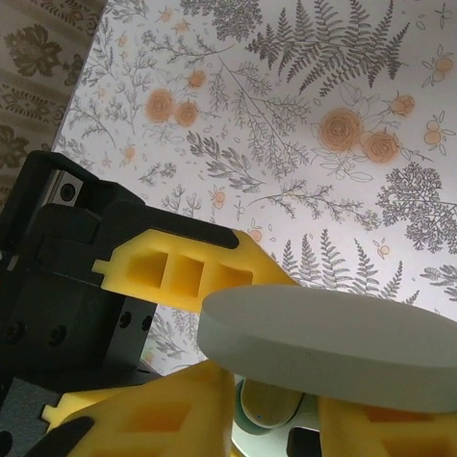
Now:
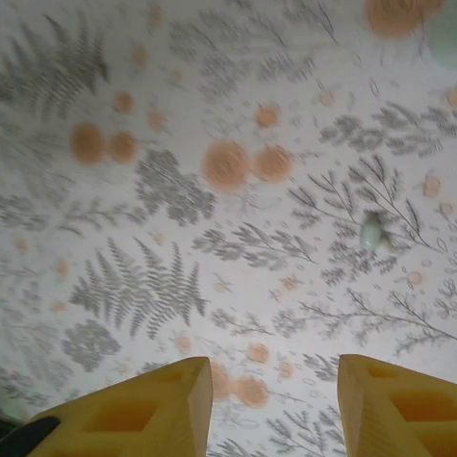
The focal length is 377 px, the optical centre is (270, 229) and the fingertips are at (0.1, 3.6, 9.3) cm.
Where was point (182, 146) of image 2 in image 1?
[453, 171]
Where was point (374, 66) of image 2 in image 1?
out of view
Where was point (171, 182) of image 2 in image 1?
[425, 202]
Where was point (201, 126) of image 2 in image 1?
out of view
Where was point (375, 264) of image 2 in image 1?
out of view
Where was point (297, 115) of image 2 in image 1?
out of view
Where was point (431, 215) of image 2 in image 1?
out of view
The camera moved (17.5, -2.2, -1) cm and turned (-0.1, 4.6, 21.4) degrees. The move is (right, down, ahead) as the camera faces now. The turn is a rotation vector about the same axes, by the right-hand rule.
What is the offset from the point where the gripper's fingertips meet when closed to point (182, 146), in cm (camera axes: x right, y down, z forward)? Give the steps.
Match in image 1: (453, 171)
Lens distortion: small
Without the rotation = (453, 171) rotated by (0.1, -4.6, -21.4) degrees = (385, 117)
Parallax in x = 385 − 182 = 203 px
Pixels from centre = 385 − 270 = 115 px
Depth = (focal length × move right − pixels from centre × move ahead) / parallax = (377 × 17.5 − 115 × (-1)) / 203 = (6597.5 − (-115)) / 203 = 6712.5 / 203 = 33.1 cm
Right of the camera = (x − centre x) × depth / focal length = (182 − 270) × 33.1 / 377 = -7.7 cm
Down from the camera = (y − centre y) × depth / focal length = (146 − 229) × 33.1 / 377 = -7.3 cm
Offset = (right, down, depth) − fingertips = (-7.7, -7.3, 33.1) − (0.1, 3.6, 9.3) = (-7.8, -10.9, 23.8) cm
Between the fingers? no
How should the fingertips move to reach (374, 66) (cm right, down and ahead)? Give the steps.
Match in image 1: out of view, so can't triangulate
Depth by eye ≈ 27.0 cm
Right of the camera ≈ 7.6 cm
Down from the camera ≈ -11.8 cm
Offset = (right, down, depth) − fingertips = (7.6, -11.8, 27.0) − (0.1, 3.6, 9.3) = (7.5, -15.4, 17.7) cm
Between the fingers? no
